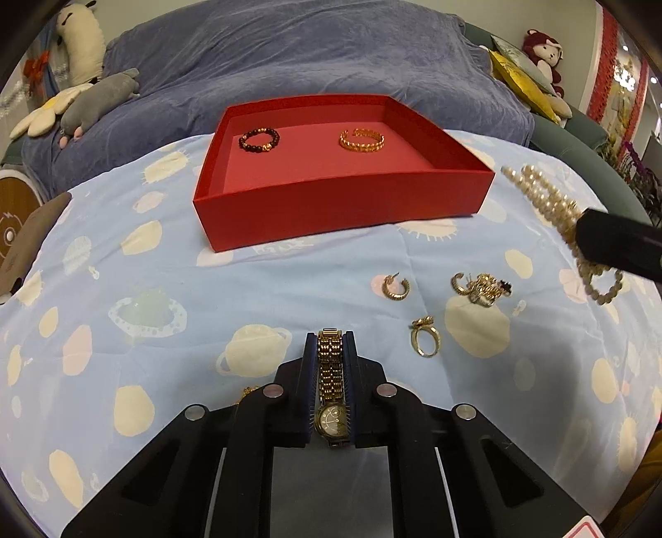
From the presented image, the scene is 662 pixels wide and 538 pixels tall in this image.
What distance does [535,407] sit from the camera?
0.112m

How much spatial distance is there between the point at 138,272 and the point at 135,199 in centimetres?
12.5

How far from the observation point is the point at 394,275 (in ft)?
0.560

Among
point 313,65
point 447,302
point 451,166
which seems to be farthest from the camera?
point 313,65

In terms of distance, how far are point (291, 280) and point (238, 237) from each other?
2.00 inches

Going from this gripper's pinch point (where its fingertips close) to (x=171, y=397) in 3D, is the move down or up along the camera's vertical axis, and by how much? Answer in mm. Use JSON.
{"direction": "down", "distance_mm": 32}

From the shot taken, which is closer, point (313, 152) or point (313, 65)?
point (313, 152)

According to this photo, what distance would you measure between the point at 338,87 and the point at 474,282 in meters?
0.744

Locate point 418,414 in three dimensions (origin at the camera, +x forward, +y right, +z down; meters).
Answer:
(0.065, 0.026, 0.040)

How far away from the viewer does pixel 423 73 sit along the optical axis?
76.1 centimetres

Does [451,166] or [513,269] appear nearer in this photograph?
[513,269]

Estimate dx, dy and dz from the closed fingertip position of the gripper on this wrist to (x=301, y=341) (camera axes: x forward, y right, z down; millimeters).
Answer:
(10, -17, 1)

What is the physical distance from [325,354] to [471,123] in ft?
3.346

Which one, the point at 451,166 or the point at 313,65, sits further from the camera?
the point at 313,65

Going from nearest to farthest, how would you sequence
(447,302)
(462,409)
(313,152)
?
(462,409) < (447,302) < (313,152)

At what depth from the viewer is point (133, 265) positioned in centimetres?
16.5

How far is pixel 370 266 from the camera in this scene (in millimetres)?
174

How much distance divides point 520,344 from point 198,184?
250 millimetres

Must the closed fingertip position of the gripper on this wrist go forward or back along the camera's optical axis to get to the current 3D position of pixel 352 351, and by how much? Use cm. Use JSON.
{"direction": "back", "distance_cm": 2.7}

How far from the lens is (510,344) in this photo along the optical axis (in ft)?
0.462

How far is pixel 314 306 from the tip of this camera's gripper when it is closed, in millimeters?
32

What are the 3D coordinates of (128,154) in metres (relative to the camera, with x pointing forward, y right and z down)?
(0.568, -0.668, -0.405)

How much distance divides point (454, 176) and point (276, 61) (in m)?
1.029

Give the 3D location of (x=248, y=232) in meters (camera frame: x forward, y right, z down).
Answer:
(0.171, -0.058, -0.032)

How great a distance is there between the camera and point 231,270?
16.7cm

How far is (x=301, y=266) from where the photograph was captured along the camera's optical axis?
17.2cm

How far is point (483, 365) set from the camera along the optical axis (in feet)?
0.435
